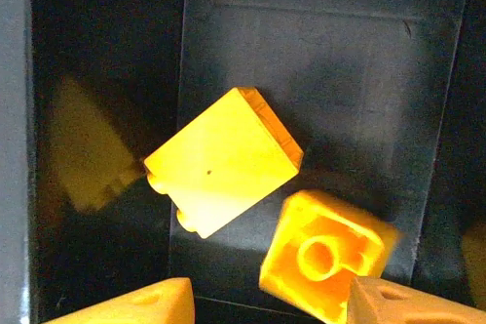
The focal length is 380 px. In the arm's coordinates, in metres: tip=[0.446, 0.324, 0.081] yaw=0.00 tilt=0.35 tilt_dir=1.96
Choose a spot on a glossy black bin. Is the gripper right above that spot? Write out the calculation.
Glossy black bin: pixel (326, 27)
Where the gripper would land: (283, 245)
Offset right in the picture ≈ 0.014 m
Offset up in the picture ≈ 0.074 m
Picture right, in the arm's axes = (cos(yaw), sin(yaw)) = (cos(0.00), sin(0.00)) = (1.000, 0.000)
Picture up, in the arm's axes = (-sin(yaw), cos(yaw)) = (0.000, 1.000)
Move = offset right * picture right + offset up * picture up = 0.014 * (1.000, 0.000) + 0.074 * (0.000, 1.000) = (0.014, 0.074) m
Target = tip + move = (0.446, 0.324) + (0.014, 0.074) = (0.460, 0.398) m
Distance to move = sqrt(0.014^2 + 0.074^2) = 0.075 m
Lined up (within 0.02 m)? 0.075 >= 0.02, so no
